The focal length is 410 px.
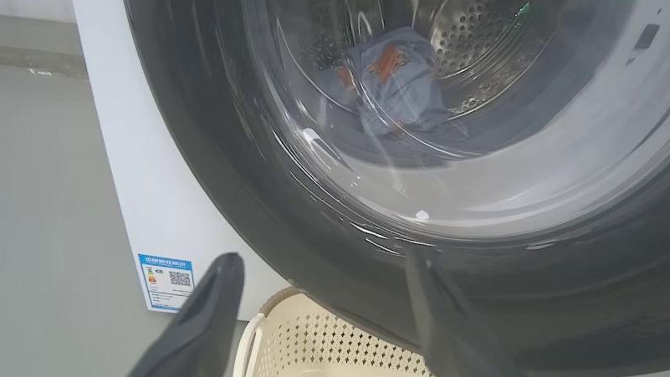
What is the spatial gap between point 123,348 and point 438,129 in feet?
1.516

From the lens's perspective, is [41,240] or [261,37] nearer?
[261,37]

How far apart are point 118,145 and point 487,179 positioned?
36.5cm

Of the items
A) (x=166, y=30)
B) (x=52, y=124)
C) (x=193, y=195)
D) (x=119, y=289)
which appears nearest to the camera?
(x=166, y=30)

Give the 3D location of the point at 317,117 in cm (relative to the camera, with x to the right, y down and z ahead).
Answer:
(-1.6, -6.8, 39.4)

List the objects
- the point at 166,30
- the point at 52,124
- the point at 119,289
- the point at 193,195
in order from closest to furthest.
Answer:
the point at 166,30
the point at 193,195
the point at 119,289
the point at 52,124

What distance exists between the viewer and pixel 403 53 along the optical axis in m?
0.431

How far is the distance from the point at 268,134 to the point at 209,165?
0.059 metres

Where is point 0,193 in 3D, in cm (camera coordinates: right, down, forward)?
(-55.0, 0.8, 65.9)

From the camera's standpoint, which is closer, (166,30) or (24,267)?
(166,30)

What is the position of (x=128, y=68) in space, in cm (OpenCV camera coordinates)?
(-17.5, -10.1, 34.4)

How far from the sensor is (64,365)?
0.480 meters

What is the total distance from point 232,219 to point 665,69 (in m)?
0.401

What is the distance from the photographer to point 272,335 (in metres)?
0.452

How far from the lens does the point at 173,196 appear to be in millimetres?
419

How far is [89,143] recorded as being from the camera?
78.2 cm

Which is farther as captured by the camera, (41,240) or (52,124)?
(52,124)

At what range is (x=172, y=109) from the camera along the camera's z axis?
33.5cm

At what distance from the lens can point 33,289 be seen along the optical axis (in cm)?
55.1

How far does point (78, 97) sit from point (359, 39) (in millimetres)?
749

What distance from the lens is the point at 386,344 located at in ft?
1.677

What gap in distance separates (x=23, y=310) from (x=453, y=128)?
58.3 cm

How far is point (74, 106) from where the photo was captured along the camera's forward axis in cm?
86.0
